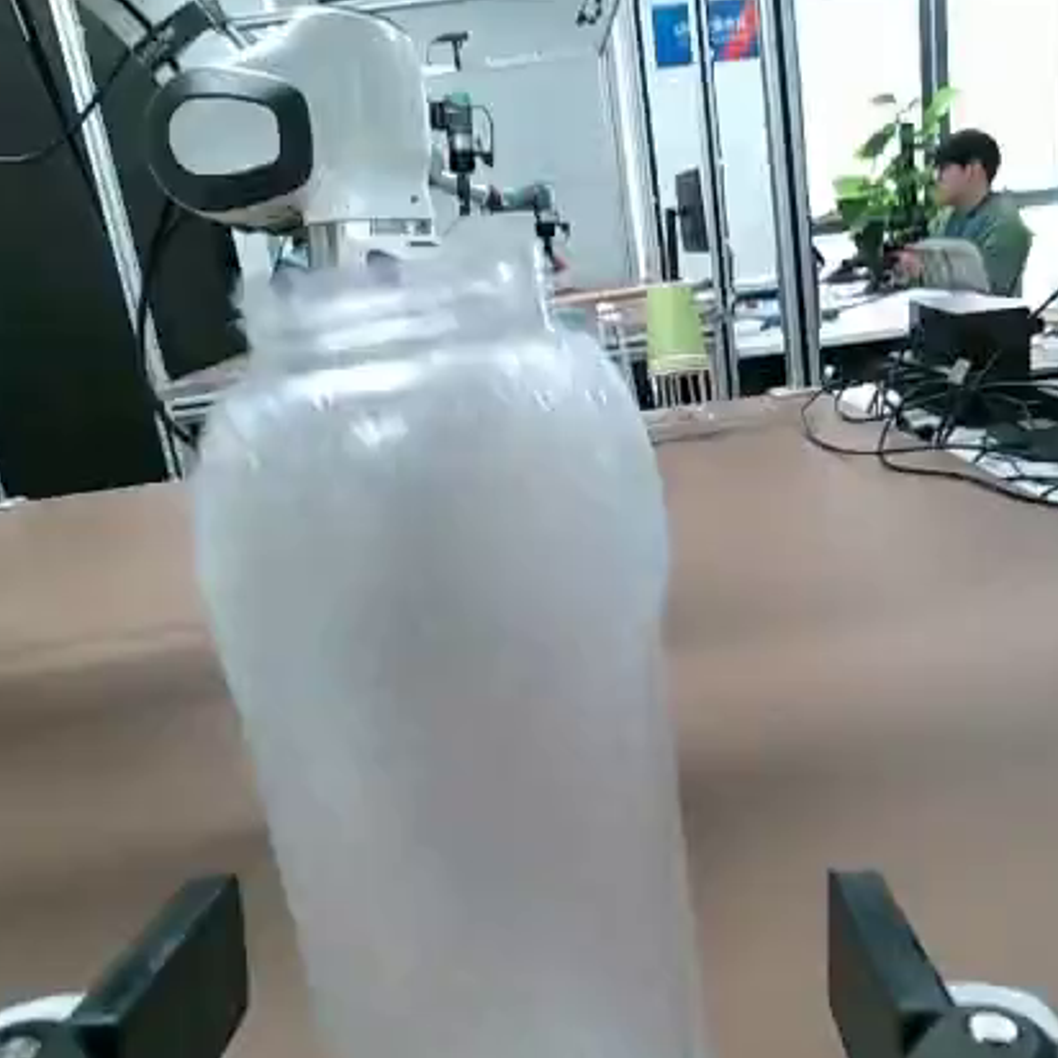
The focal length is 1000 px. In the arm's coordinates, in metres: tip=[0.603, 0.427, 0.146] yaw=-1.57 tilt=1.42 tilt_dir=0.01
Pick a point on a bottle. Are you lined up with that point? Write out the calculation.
Bottle: pixel (455, 689)
Where the gripper would land, going straight down: below the image
Gap right in the image ≈ -0.011 m
Gap up in the image ≈ 0.013 m
Image right, in the arm's axes = (cos(yaw), sin(yaw)) = (cos(-1.57), sin(-1.57)) = (0.001, -1.000)
Image up, in the arm's axes = (-sin(yaw), cos(yaw)) = (1.000, 0.001)
Move = gap right × image right + gap up × image up = -0.011 × (0.001, -1.000) + 0.013 × (1.000, 0.001) = (0.013, 0.011) m
Goal = tip + move = (0.603, 0.427) + (0.013, 0.011) = (0.616, 0.438) m
Distance to move = √(0.013² + 0.011²) = 0.017 m
Lined up (within 0.02 m)? 0.017 < 0.02, so yes
